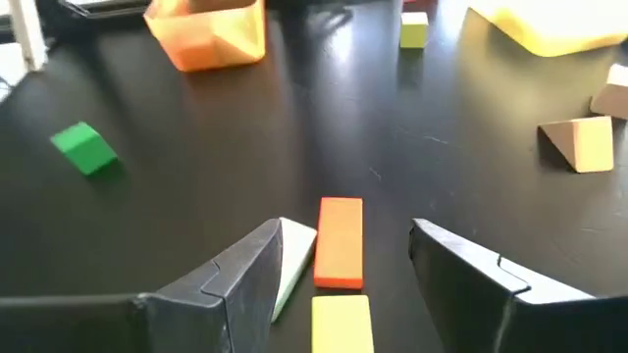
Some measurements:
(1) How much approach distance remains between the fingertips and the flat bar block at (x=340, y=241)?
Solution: 3.3 inches
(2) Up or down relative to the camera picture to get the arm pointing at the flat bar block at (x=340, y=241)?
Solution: down
